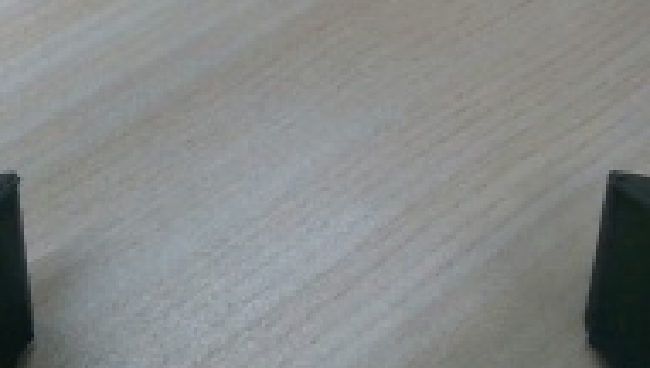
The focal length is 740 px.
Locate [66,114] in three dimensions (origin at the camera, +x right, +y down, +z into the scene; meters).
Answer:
(-0.042, -0.011, 0.116)

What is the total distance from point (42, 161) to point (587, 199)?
0.277ft

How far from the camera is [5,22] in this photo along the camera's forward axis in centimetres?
12.3

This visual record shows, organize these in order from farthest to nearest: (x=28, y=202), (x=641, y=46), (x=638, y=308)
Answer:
(x=641, y=46), (x=28, y=202), (x=638, y=308)

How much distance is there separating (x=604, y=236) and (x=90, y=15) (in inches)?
3.50

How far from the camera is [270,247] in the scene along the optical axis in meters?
0.109

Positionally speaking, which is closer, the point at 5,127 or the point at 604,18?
the point at 5,127

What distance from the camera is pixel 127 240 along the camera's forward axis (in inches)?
4.21

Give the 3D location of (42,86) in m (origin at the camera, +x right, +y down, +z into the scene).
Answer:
(-0.047, -0.016, 0.118)

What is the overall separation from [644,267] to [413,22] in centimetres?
6.3

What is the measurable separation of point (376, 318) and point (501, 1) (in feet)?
0.212

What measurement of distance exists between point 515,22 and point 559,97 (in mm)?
17

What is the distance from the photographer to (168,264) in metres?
0.106

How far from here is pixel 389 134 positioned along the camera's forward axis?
0.120m

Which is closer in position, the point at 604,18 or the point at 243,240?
the point at 243,240

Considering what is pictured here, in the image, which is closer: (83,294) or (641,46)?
(83,294)

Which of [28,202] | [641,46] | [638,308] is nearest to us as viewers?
[638,308]

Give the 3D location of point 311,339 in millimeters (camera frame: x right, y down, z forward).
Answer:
(-2, 21, 103)

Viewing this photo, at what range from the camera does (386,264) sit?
109 mm

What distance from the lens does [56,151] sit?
112 millimetres

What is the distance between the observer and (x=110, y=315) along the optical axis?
4.00 inches

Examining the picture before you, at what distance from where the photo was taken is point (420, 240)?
0.367 ft

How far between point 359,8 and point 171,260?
0.186 feet
